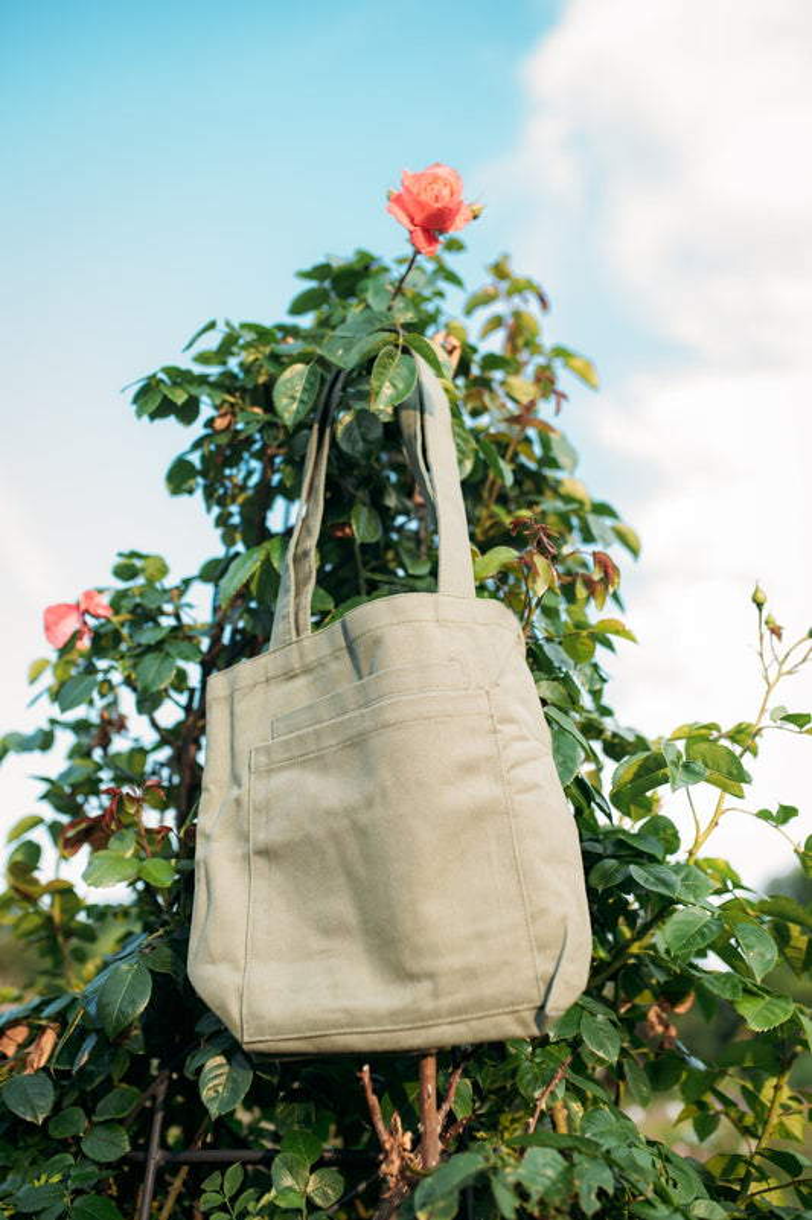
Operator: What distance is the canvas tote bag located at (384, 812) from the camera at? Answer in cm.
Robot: 100.1 cm.
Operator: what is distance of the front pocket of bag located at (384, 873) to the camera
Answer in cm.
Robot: 99.0 cm.
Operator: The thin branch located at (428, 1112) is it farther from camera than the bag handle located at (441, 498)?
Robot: No.
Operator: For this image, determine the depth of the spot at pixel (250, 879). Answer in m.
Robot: 1.092 m.
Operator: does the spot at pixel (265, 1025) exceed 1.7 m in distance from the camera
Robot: No.
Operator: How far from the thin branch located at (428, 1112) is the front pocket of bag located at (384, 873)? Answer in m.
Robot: 0.212 m.
